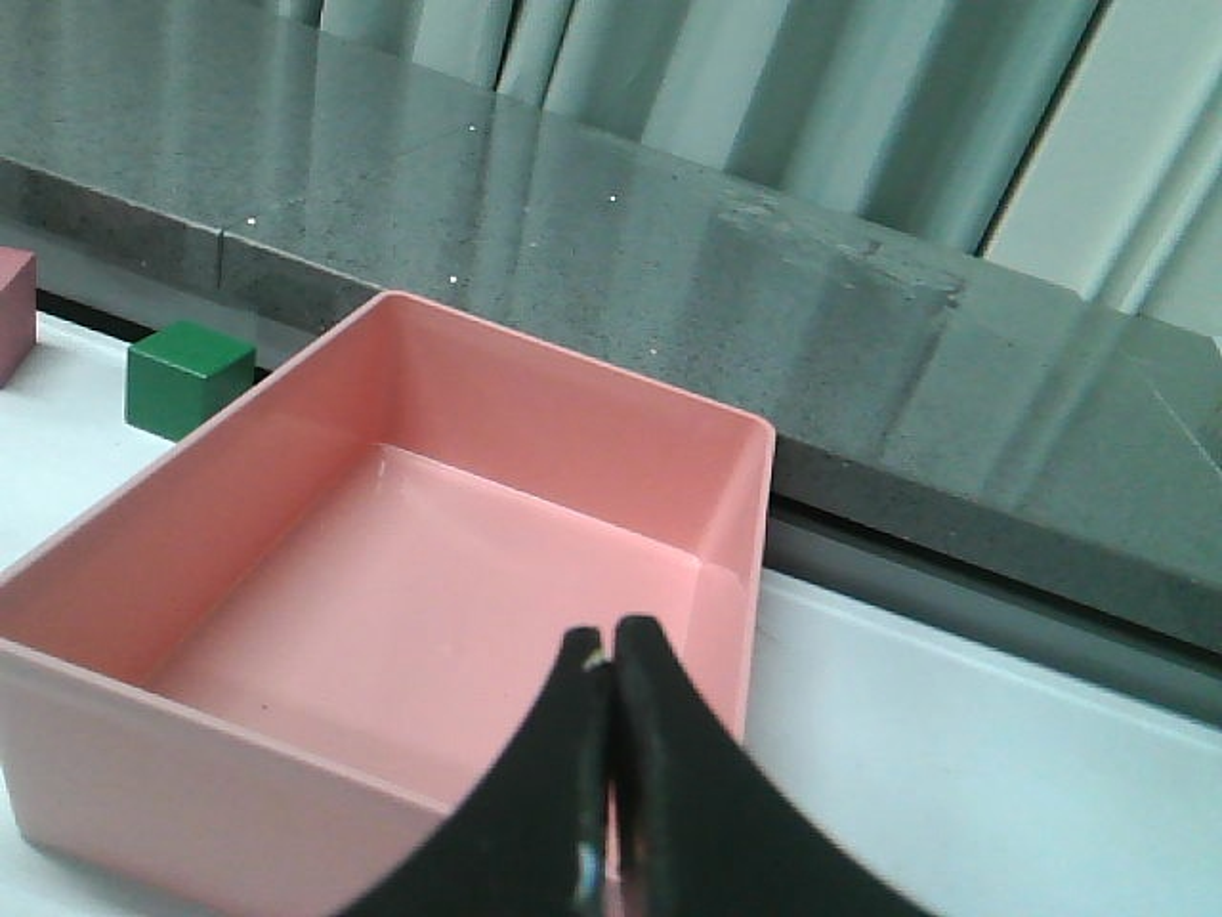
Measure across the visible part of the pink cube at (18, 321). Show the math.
Real size ≈ 6.5 cm
Opposite edges: (18, 251), (18, 365)
Size in pixels = 365 − 251 = 114 px
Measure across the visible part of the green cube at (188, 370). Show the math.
Real size ≈ 6.7 cm
Opposite edges: (164, 437), (204, 327)
Size in pixels = √((204 − 164)² + (437 − 327)²) = 117 px
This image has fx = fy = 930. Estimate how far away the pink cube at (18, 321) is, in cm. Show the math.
Depth = focal length × real size ÷ size in pixels = 930 × 6.5 ÷ 114 = 53.0 cm
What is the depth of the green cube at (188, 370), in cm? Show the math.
Depth = focal length × real size ÷ size in pixels = 930 × 6.7 ÷ 117 = 53.3 cm
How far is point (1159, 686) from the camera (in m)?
0.565
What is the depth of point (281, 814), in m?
0.281
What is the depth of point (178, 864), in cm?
30.7
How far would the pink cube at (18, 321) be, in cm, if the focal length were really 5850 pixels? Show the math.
Depth = focal length × real size ÷ size in pixels = 5850 × 6.5 ÷ 114 = 333.6 cm
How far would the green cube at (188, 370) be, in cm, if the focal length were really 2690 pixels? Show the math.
Depth = focal length × real size ÷ size in pixels = 2690 × 6.7 ÷ 117 = 154.0 cm
